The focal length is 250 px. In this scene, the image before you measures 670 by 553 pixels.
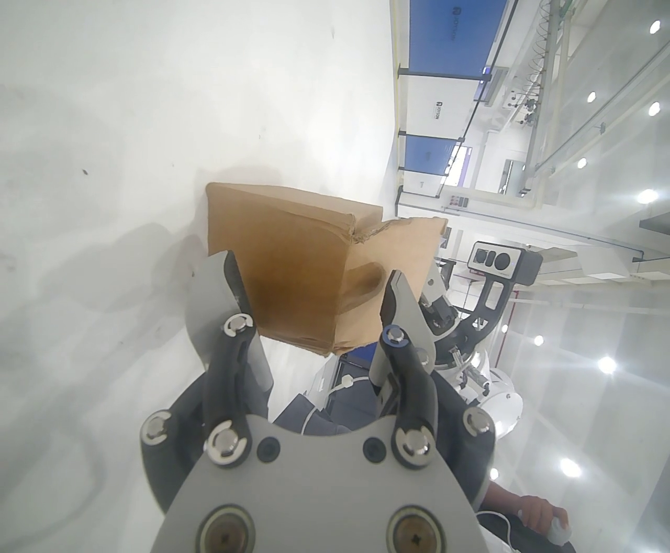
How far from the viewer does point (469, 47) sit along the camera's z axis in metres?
2.480

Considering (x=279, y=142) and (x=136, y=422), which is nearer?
(x=136, y=422)

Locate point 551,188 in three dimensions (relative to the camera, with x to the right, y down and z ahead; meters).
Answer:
(4.572, -1.764, 4.788)

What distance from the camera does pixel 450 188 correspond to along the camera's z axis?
17.981ft

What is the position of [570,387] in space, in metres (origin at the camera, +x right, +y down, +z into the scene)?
(4.591, 2.095, 4.360)

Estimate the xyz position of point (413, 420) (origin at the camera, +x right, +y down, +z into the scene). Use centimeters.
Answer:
(2.4, 3.9, 6.6)

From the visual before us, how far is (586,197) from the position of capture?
418.0 cm

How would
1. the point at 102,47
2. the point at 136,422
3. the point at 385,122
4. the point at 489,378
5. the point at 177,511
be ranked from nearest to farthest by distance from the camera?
the point at 177,511 < the point at 102,47 < the point at 136,422 < the point at 489,378 < the point at 385,122

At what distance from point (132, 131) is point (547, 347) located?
7260mm

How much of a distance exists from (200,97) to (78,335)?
0.362 ft

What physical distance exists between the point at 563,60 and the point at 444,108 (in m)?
2.928

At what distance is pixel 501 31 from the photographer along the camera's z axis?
2.306 metres

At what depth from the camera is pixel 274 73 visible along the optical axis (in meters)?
0.149

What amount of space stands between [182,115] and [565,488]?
21.014 feet

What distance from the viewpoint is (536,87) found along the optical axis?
14.311 ft

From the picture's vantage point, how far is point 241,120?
0.447 feet

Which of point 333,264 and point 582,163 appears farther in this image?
point 582,163

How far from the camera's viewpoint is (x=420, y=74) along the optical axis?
9.839ft

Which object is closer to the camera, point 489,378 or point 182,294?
point 182,294

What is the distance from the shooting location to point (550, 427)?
171.56 inches

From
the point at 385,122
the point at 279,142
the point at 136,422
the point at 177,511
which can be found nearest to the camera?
the point at 177,511

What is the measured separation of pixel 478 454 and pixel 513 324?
8.125 meters

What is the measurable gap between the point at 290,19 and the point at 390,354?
20.4cm
